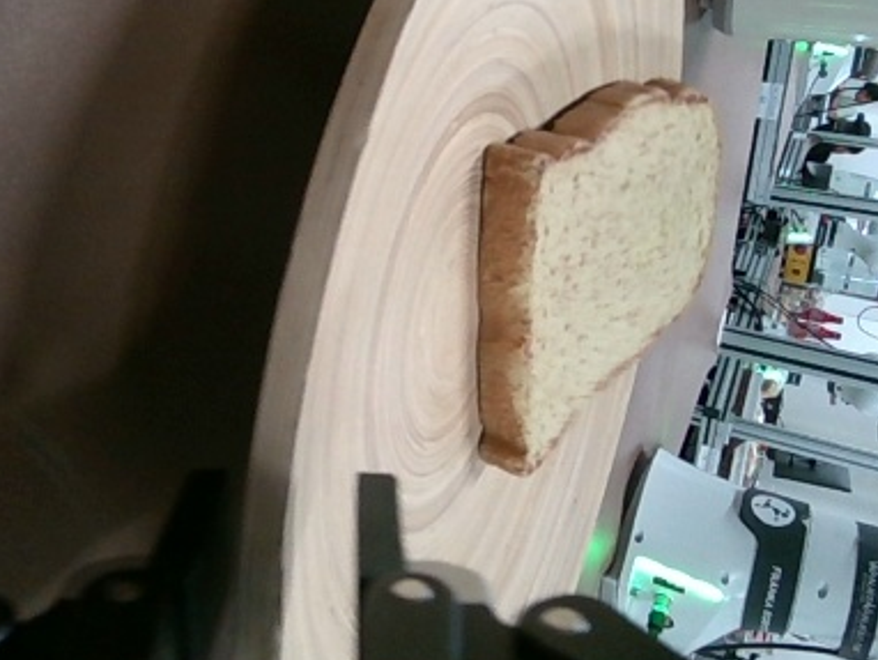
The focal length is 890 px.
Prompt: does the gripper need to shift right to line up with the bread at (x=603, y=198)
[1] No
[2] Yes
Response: [2]

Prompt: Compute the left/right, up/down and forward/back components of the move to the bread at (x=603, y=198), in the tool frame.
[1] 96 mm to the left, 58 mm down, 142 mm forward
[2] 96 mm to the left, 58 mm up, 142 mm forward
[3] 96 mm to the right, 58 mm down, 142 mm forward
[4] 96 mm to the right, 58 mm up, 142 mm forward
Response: [4]

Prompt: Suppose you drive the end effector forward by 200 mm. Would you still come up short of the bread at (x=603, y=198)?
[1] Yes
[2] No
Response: [2]

